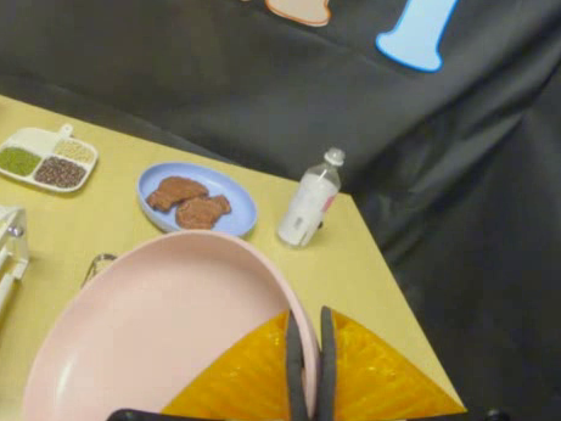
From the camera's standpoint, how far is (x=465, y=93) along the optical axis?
0.849 m

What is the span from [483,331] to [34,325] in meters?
0.933

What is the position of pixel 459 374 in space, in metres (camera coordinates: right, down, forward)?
(0.447, 0.508, 0.888)

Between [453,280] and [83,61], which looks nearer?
[83,61]

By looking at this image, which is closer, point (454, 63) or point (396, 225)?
point (454, 63)

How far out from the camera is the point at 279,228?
0.670 m

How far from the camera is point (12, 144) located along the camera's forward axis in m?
0.582

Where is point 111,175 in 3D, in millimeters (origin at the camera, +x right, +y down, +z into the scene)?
(-294, -61, 648)

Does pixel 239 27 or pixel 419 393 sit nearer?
pixel 419 393

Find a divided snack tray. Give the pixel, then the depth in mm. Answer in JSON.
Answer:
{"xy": [46, 160], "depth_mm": 589}

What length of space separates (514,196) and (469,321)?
385mm

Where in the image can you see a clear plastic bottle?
(308, 198)

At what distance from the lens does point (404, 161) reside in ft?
3.155

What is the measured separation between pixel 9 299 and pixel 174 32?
65.8cm

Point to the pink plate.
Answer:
(138, 338)

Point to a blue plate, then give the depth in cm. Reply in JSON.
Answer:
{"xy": [235, 192], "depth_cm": 71.5}

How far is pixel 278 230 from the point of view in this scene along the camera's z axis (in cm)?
67.4

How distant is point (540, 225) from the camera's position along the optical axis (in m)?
0.793

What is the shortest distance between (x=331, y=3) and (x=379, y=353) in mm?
818

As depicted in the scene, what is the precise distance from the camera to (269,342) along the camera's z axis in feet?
0.408

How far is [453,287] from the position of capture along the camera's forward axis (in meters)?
0.985
